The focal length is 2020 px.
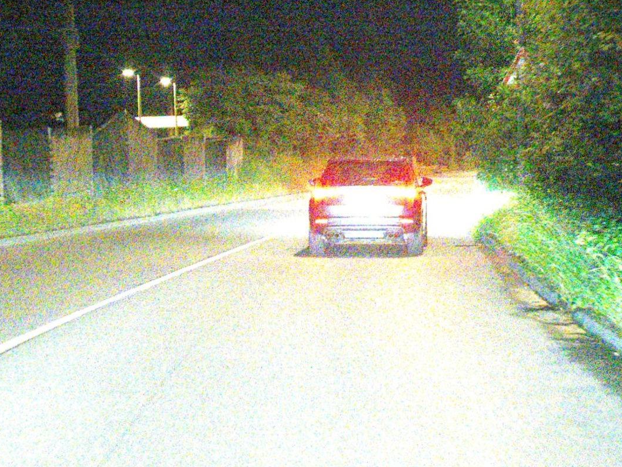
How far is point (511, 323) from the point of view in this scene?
18.9 m

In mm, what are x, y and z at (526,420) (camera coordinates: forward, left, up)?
(11860, -1264, -1086)

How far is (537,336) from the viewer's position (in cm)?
1744

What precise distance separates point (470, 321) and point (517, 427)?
7.39m

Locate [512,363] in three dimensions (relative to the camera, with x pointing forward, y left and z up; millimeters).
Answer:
(15078, -1503, -962)

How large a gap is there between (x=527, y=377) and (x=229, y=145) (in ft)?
167

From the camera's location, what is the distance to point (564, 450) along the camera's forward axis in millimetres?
10676

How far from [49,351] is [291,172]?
196ft

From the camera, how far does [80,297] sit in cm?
2191

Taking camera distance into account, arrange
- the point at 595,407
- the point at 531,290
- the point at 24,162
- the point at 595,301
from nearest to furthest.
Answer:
the point at 595,407 < the point at 595,301 < the point at 531,290 < the point at 24,162

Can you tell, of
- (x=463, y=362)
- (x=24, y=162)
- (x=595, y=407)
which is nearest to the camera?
(x=595, y=407)

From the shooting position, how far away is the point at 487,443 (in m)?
11.0

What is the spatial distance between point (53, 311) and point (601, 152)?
5.81 meters

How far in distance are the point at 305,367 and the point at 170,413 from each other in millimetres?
2970

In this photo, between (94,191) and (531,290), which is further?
(94,191)

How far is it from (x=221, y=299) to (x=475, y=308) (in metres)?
2.85

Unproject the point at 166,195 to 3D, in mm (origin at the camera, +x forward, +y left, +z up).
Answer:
(50589, 3615, 936)

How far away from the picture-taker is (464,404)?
40.9 ft

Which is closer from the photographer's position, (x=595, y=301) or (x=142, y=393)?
(x=142, y=393)

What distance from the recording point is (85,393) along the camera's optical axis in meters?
12.9

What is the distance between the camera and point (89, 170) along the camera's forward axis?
45.9m

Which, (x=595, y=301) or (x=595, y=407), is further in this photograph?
(x=595, y=301)

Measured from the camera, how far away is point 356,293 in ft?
74.7
